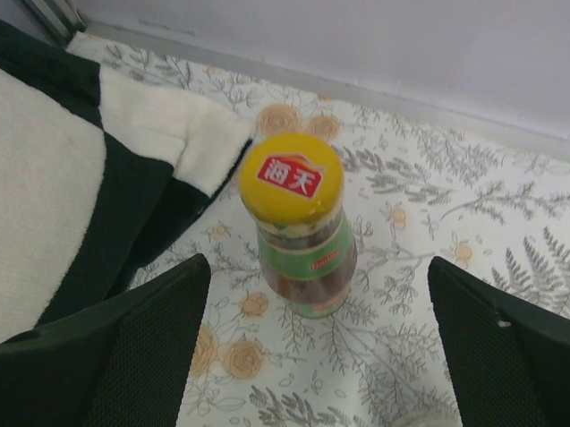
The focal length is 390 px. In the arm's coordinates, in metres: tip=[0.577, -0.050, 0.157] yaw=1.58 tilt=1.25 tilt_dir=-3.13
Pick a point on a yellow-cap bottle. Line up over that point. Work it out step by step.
Yellow-cap bottle: pixel (298, 220)
Where the gripper would land: (320, 264)
Gap right in the image ≈ -0.006 m
Gap up in the image ≈ 0.004 m
Image right, in the arm's axes = (cos(yaw), sin(yaw)) = (cos(1.58), sin(1.58)) = (-0.009, 1.000)
Image up, in the arm's axes = (-sin(yaw), cos(yaw)) = (-1.000, -0.009)
Move = gap right × image right + gap up × image up = -0.006 × (-0.009, 1.000) + 0.004 × (-1.000, -0.009) = (-0.004, -0.006) m
Target = tip + move = (0.577, -0.050) + (-0.004, -0.006) = (0.573, -0.056) m
Length of the move = √((-0.004)² + (-0.006)²) = 0.007 m
Lined up already (within 0.02 m)? 0.007 < 0.02, so yes
